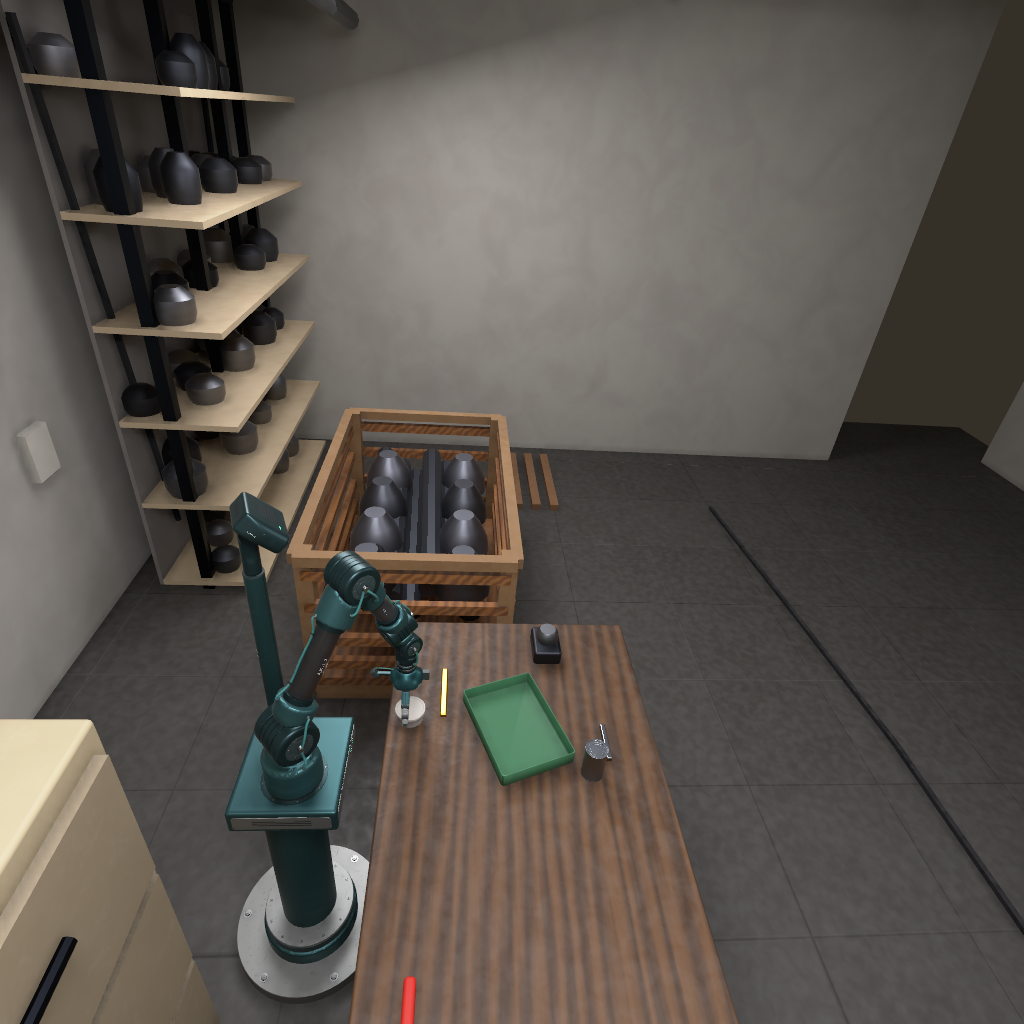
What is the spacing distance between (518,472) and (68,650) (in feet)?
10.167

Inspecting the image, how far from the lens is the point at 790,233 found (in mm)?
4556

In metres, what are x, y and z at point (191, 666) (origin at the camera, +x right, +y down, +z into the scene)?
(-1.563, 0.754, 3.056)

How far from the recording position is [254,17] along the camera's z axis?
12.206 feet

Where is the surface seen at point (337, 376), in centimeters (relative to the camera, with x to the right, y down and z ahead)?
(-137.2, -106.5, 492.6)

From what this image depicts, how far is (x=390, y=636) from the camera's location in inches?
67.70

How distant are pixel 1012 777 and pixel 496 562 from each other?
8.492ft

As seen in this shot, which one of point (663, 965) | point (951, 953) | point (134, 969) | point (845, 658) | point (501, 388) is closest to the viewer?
point (134, 969)

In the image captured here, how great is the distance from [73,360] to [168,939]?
2684mm

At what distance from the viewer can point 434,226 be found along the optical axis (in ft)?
14.398

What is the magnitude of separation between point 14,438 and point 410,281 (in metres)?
2.761

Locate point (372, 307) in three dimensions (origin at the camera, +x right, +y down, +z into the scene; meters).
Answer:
(-1.037, -1.520, 4.659)

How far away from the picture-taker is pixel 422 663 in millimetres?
2198

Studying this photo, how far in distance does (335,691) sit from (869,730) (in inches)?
101.36

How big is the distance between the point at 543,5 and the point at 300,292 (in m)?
2.395

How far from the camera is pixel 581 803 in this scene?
1.792 m

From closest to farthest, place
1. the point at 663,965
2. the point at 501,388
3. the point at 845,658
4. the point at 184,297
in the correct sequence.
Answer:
the point at 663,965 → the point at 184,297 → the point at 845,658 → the point at 501,388

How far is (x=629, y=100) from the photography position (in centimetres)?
405.7

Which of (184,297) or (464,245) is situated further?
(464,245)

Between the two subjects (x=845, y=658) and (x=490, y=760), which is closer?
(x=490, y=760)

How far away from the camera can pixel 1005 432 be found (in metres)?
5.584

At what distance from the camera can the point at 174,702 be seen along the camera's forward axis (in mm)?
2871

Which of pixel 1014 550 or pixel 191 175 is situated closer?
pixel 191 175
